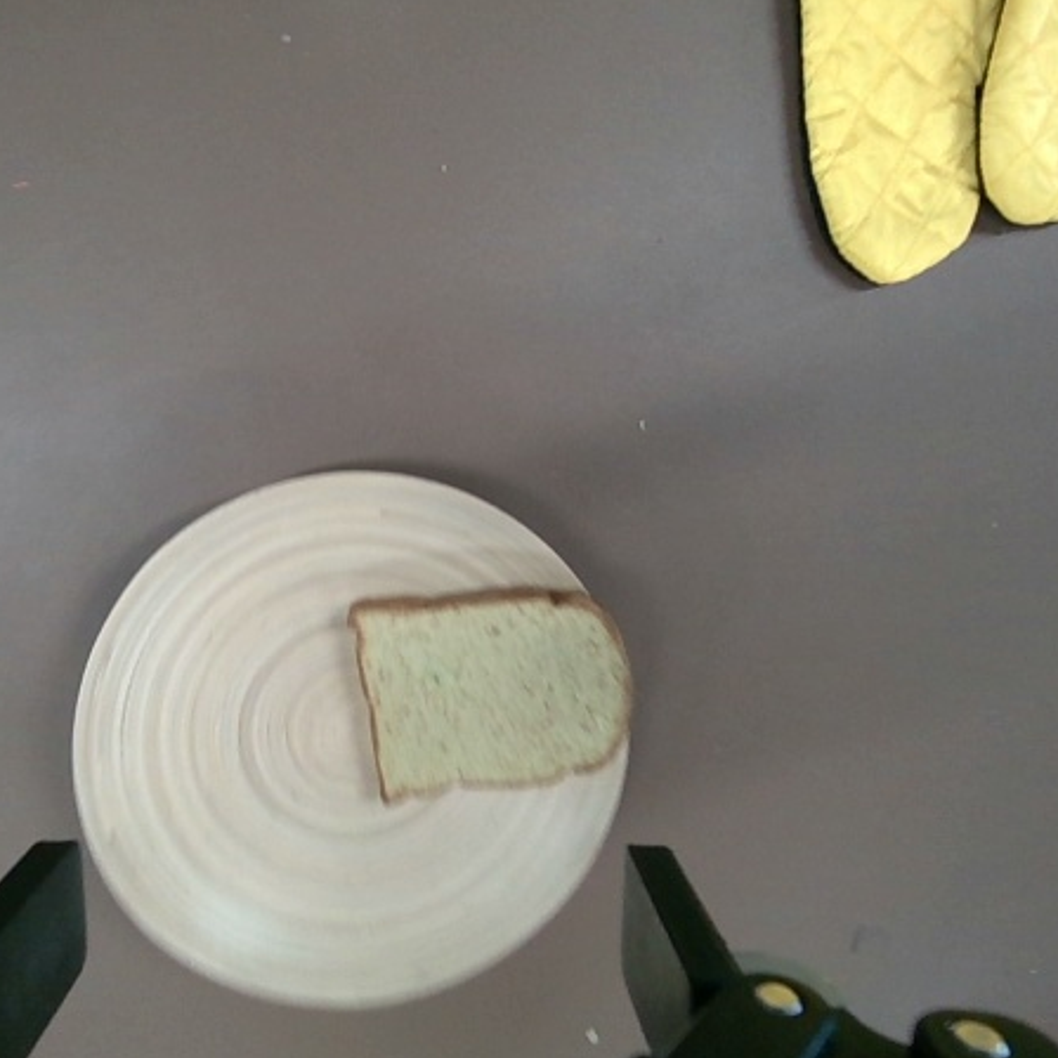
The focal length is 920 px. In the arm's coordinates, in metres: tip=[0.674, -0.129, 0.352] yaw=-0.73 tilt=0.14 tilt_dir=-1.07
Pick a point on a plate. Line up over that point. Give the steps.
Plate: pixel (244, 837)
Spot straight below the gripper: (312, 586)
Gap right in the image ≈ -0.043 m
Gap up in the image ≈ -0.146 m
Image right, in the arm's axes = (cos(yaw), sin(yaw)) = (cos(-0.73), sin(-0.73)) = (0.745, -0.667)
Image up, in the arm's axes = (-sin(yaw), cos(yaw)) = (0.667, 0.745)
Move = gap right * image right + gap up * image up = -0.043 * (0.745, -0.667) + (-0.146) * (0.667, 0.745) = (-0.129, -0.080) m
New position = tip + move = (0.674, -0.129) + (-0.129, -0.080) = (0.545, -0.209) m
Length of the move = sqrt((-0.129)^2 + (-0.080)^2) = 0.152 m
Already lined up (within 0.02 m)? 0.152 >= 0.02, so no
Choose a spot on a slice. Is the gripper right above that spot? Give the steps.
Slice: pixel (494, 686)
Spot straight below the gripper: (312, 586)
Gap right in the image ≈ 0.095 m
Gap up in the image ≈ -0.054 m
Image right, in the arm's axes = (cos(yaw), sin(yaw)) = (cos(-0.73), sin(-0.73)) = (0.745, -0.667)
Image up, in the arm's axes = (-sin(yaw), cos(yaw)) = (0.667, 0.745)
Move = gap right * image right + gap up * image up = 0.095 * (0.745, -0.667) + (-0.054) * (0.667, 0.745) = (0.035, -0.104) m
New position = tip + move = (0.674, -0.129) + (0.035, -0.104) = (0.709, -0.233) m
Length of the move = sqrt(0.035^2 + (-0.104)^2) = 0.110 m
Lined up (within 0.02 m)? 0.110 >= 0.02, so no
